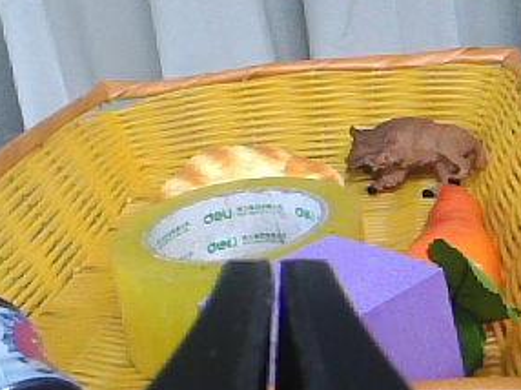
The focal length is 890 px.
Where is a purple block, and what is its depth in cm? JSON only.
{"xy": [396, 290], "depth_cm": 27.8}
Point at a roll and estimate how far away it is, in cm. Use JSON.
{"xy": [241, 219], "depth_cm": 43.0}
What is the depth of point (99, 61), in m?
0.816
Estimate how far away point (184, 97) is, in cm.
59.8
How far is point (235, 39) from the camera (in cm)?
76.9
